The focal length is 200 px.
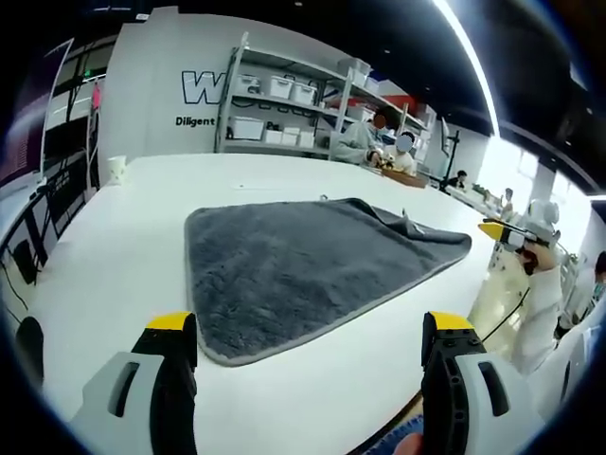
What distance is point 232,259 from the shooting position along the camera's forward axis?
257 millimetres

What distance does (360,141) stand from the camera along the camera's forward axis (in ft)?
4.945

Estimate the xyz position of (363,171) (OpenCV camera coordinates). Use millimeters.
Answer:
(385, -384, 1289)

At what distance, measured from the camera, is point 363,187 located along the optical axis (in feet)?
2.760

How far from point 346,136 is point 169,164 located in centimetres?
134.7

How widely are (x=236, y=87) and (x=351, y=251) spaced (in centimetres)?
220.8

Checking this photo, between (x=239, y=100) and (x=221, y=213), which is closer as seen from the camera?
(x=221, y=213)

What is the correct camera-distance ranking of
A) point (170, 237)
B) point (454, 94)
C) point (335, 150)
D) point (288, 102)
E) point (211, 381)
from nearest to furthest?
point (211, 381), point (170, 237), point (335, 150), point (288, 102), point (454, 94)

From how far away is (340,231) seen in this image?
39.9 centimetres

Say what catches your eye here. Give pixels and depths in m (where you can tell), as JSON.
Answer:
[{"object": "table", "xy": [123, 256]}, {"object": "towel", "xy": [303, 275], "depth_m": 0.264}]

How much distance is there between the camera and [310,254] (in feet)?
1.011

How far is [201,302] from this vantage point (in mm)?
182

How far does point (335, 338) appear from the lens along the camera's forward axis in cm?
19.0

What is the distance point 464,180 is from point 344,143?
3.383 m

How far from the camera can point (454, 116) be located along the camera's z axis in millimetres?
3804

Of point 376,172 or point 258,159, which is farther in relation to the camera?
point 376,172

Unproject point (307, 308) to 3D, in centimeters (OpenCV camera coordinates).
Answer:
(0.1, 9.2, 21.7)

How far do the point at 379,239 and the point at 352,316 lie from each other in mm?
225
